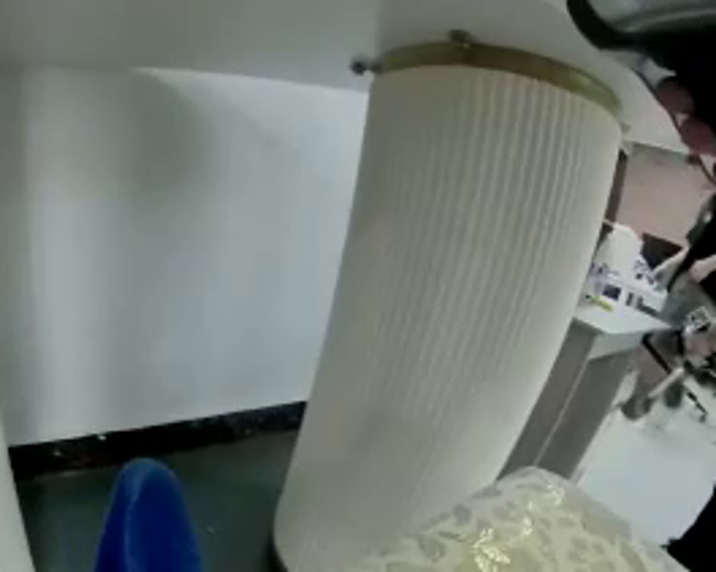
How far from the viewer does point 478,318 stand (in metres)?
0.438

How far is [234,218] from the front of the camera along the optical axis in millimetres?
747

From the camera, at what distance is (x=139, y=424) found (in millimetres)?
712

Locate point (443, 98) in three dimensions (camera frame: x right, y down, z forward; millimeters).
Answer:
(87, -174, 413)

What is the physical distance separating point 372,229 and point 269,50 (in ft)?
0.835

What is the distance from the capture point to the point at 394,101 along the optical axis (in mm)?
450

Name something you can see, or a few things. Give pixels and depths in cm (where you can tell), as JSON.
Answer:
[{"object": "cushioned seat", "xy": [535, 567]}, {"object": "ribbed white pedestal", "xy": [454, 315], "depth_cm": 44.0}]

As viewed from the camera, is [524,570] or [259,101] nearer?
[524,570]

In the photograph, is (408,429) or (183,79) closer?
(408,429)

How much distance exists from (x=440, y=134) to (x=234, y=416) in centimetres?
72.3

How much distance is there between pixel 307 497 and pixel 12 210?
62.6 centimetres

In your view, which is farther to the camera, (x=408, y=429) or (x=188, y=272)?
(x=188, y=272)

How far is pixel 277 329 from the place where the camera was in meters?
0.890

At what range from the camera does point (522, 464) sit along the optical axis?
1.091 metres

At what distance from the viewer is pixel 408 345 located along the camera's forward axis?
17.98 inches

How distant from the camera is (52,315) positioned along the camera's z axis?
0.545 m

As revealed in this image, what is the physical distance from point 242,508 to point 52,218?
640 millimetres

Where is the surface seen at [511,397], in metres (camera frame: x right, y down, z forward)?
(0.173, 0.114, 0.472)
